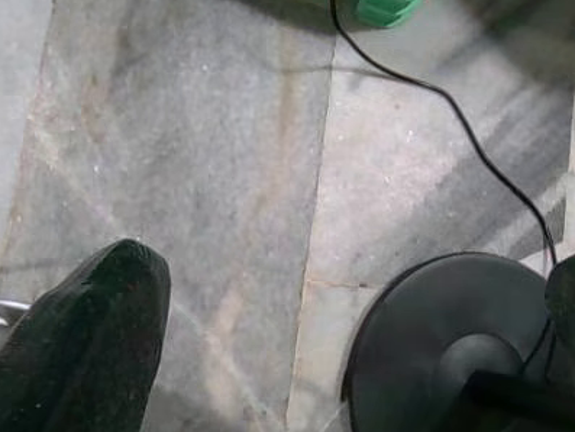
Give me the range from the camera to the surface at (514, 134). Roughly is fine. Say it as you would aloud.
seven hundred eighteen millimetres

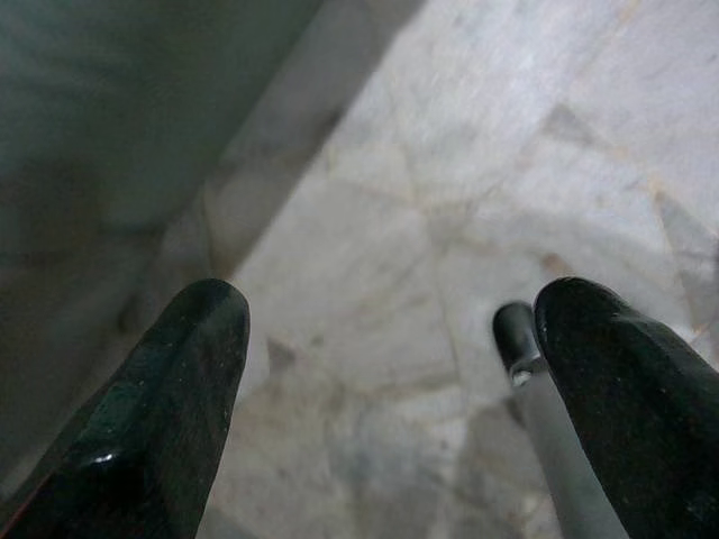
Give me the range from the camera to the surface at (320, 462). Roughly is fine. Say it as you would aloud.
six hundred seventy-nine millimetres

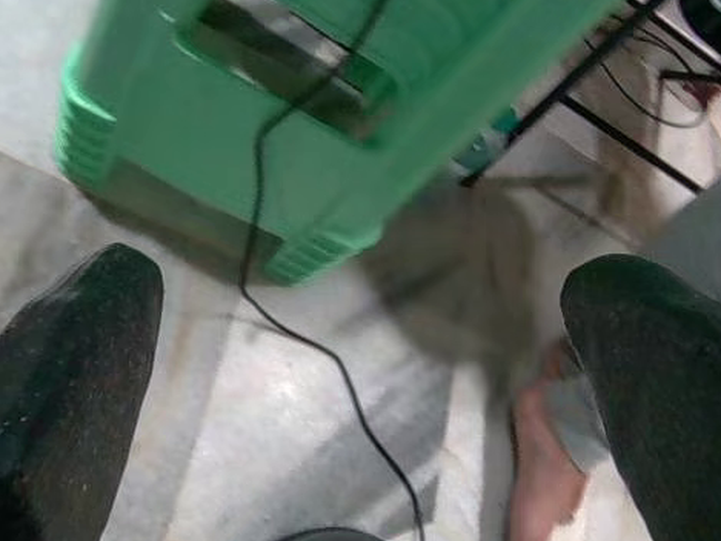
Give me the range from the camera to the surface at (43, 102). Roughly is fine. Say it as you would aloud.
six hundred eighty-six millimetres

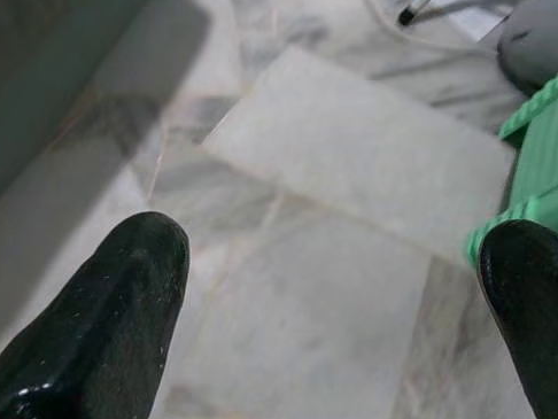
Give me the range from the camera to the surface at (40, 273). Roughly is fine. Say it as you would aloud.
seven hundred eight millimetres

